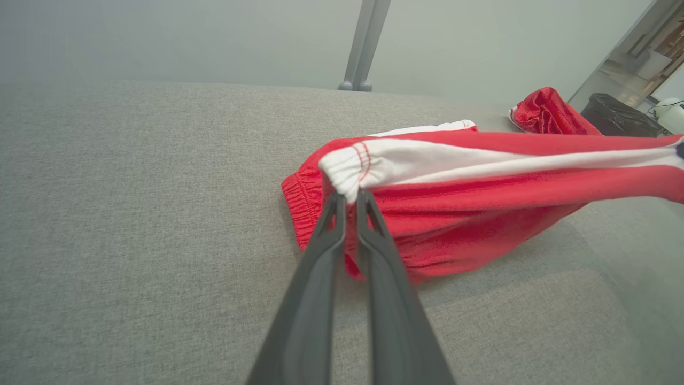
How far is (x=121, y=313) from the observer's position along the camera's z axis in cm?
15.2

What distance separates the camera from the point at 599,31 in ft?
2.85

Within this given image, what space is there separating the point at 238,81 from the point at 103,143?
0.46 metres

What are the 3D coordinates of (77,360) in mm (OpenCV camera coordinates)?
(-148, 99, 132)

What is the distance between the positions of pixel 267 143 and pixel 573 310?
0.34 metres

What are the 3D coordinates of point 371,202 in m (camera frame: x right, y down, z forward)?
(0.010, 0.007, 0.091)

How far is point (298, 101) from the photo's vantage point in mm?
363

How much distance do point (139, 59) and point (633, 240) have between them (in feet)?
3.01

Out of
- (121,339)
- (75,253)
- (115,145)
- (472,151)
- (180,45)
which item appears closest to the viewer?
(472,151)

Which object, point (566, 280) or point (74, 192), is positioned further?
point (566, 280)

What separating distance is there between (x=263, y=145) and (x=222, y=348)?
18.6 cm

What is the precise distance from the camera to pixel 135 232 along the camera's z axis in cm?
18.5

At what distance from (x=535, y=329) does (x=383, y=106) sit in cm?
32.9

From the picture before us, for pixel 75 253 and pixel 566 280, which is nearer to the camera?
pixel 75 253

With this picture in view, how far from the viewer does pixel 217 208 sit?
21.3 centimetres

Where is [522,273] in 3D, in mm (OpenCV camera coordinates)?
(171, 86, 242)

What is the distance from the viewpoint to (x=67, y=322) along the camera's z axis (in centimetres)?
14.2

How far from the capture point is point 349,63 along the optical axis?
2.274 feet

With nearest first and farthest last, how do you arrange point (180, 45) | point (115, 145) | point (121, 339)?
point (121, 339), point (115, 145), point (180, 45)

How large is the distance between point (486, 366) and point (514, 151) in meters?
0.16

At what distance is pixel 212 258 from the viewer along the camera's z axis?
18.6 centimetres

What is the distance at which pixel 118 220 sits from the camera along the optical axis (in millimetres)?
188

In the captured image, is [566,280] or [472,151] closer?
[472,151]
